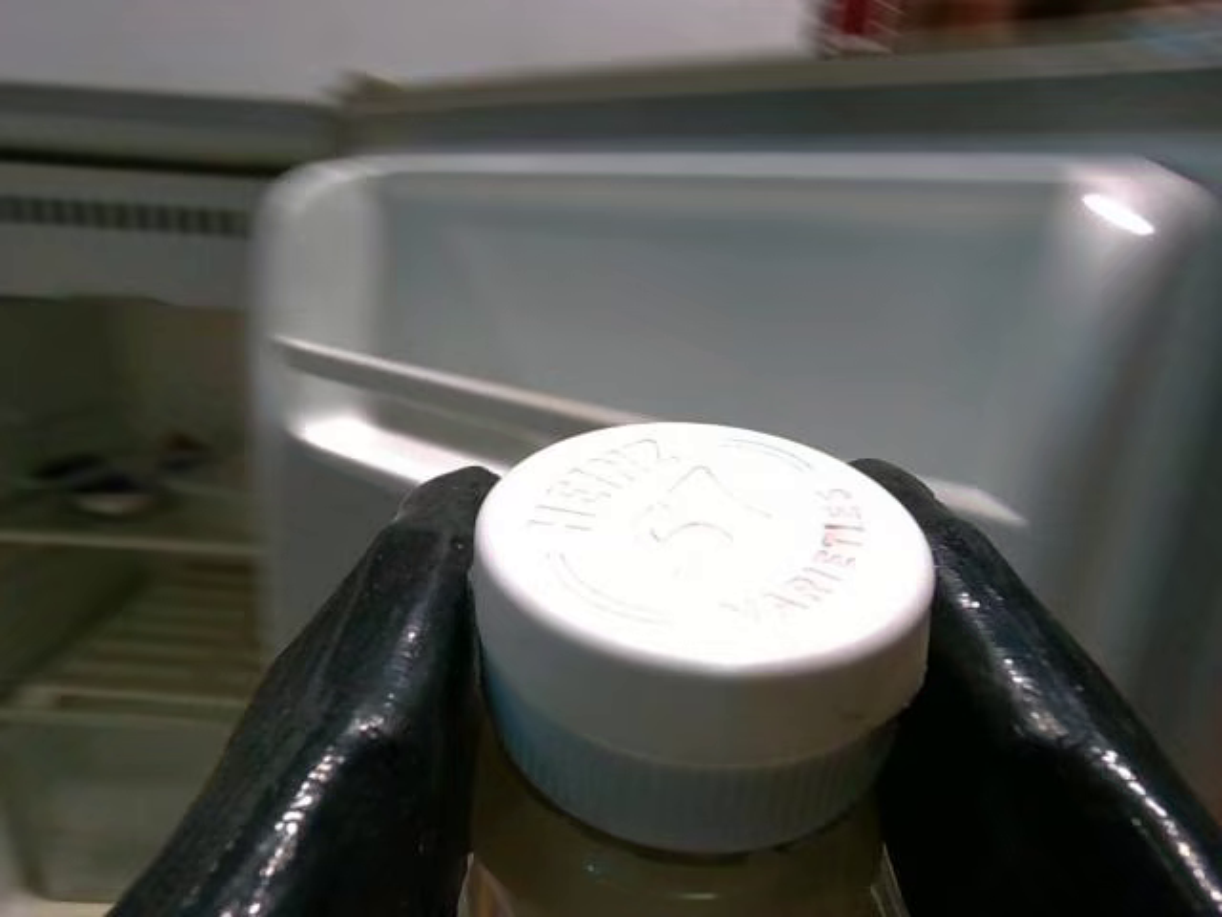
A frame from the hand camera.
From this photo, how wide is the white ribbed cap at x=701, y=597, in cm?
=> 3.6 cm.
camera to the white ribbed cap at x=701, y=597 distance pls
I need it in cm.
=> 5.9 cm.
